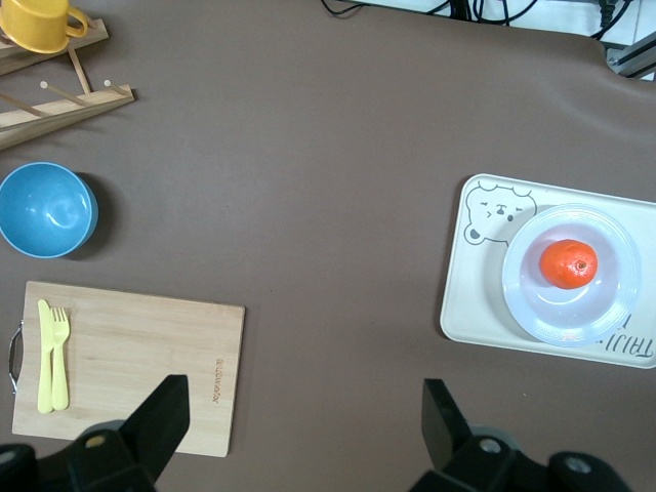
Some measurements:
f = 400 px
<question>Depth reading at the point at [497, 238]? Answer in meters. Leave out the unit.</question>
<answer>0.631</answer>
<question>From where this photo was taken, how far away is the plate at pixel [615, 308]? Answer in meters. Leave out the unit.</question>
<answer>0.641</answer>
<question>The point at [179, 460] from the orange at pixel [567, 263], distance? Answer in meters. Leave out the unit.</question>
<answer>0.667</answer>
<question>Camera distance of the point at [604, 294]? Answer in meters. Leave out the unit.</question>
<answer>0.640</answer>
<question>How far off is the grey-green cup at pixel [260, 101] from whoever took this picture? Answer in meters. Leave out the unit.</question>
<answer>not found</answer>
